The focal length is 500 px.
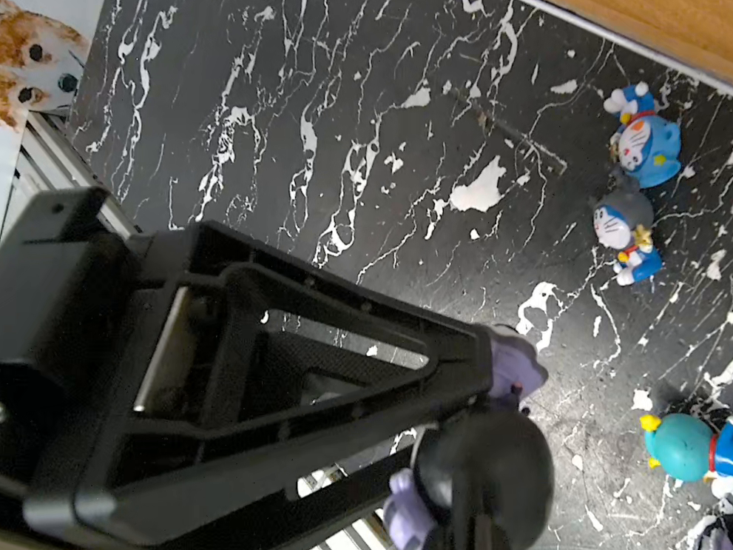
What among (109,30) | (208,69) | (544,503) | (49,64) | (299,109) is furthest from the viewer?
(49,64)

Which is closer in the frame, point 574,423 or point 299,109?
point 574,423

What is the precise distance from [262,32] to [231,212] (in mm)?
138

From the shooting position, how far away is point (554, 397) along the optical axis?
275 millimetres

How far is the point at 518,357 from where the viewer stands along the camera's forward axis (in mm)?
128

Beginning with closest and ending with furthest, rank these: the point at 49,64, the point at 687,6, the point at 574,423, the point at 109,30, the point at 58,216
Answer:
the point at 58,216
the point at 687,6
the point at 574,423
the point at 109,30
the point at 49,64

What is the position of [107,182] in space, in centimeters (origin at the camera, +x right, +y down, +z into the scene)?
(-25.5, -8.9, 57.4)

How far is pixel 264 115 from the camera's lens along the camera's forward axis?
0.423 m

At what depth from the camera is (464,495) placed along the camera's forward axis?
0.302 ft

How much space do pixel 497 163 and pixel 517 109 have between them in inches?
1.27

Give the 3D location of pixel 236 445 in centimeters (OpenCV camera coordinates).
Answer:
(-2.5, 3.2, 10.9)

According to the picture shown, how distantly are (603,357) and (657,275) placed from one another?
5.2 cm

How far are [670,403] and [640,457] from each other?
33 mm

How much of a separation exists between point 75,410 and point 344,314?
2.20 inches

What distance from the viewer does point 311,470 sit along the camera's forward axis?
10.9 centimetres

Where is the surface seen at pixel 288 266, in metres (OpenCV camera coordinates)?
(-0.018, -0.002, 0.131)

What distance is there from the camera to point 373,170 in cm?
35.5

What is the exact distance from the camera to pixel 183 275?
12.4cm

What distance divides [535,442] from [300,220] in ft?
1.054

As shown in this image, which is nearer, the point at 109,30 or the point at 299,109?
the point at 299,109

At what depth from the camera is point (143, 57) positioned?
52.5 centimetres

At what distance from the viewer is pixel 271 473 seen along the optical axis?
105 mm
